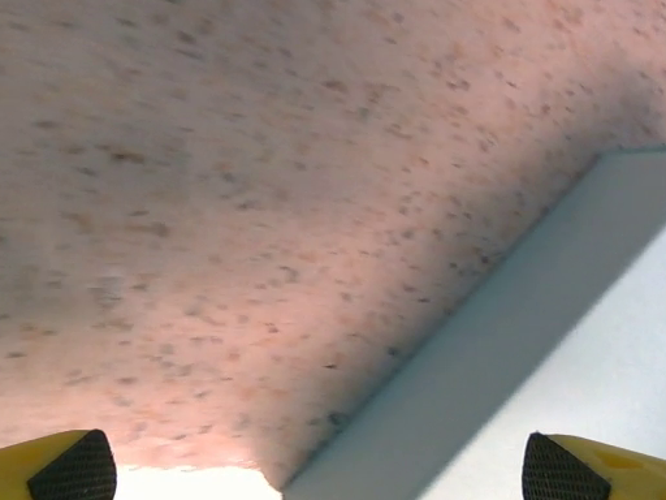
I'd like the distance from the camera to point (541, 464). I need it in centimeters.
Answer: 8.6
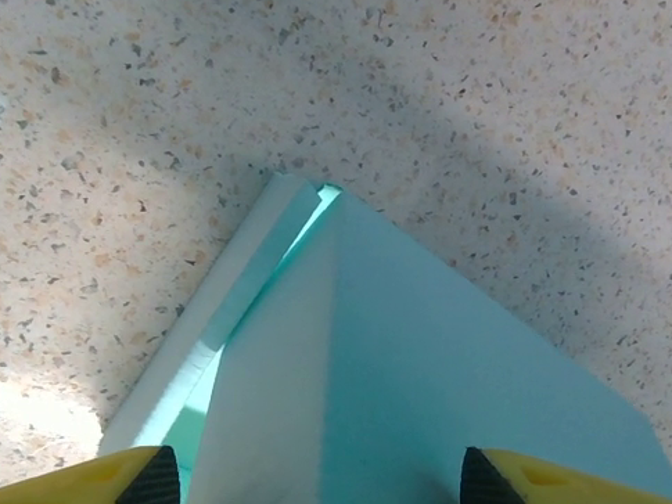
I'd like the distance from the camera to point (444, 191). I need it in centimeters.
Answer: 18.8
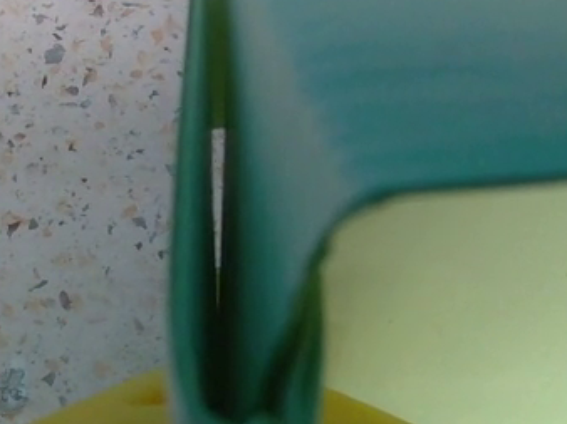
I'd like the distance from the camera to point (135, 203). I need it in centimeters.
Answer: 13.3
